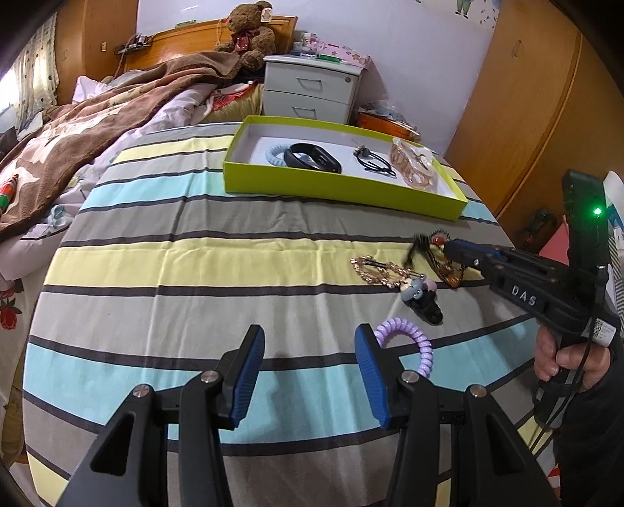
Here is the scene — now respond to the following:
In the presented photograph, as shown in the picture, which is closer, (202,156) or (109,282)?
(109,282)

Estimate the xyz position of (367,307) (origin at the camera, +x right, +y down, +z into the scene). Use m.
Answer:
(0.043, 0.028, 0.170)

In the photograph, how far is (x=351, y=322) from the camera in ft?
0.528

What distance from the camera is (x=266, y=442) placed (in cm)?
10.6

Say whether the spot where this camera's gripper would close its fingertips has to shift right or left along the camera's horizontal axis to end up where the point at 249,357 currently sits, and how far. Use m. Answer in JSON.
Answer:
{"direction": "left", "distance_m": 0.024}

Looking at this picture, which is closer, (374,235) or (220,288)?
(220,288)

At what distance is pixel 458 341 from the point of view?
16.3 cm

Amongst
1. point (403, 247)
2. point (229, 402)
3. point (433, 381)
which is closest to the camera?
point (229, 402)

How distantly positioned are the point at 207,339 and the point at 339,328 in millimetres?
86

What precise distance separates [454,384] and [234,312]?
169 millimetres

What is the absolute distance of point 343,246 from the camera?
7.90 inches

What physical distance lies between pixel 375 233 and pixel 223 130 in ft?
0.918

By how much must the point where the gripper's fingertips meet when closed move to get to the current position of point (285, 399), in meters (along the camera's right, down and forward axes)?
(-0.013, 0.041, -0.007)

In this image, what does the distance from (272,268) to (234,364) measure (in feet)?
0.326

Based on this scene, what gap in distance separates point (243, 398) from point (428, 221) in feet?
0.850

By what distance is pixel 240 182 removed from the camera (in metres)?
0.210

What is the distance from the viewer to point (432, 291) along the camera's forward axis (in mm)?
167

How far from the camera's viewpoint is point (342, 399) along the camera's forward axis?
128 mm

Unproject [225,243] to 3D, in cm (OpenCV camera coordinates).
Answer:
(-6.6, -2.0, 18.2)

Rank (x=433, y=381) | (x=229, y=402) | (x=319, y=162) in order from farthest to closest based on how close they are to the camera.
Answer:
(x=319, y=162)
(x=433, y=381)
(x=229, y=402)

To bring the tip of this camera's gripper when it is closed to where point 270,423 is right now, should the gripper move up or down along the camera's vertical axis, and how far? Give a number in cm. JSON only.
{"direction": "down", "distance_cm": 5.2}

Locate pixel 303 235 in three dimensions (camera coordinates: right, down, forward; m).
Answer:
(-0.004, -0.027, 0.200)

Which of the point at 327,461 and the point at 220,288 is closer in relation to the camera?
the point at 327,461

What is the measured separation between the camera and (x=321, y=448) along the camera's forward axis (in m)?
0.108

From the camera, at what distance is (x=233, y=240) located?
0.609 feet

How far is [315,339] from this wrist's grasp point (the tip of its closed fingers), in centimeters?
2.2

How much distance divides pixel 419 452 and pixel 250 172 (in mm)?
223
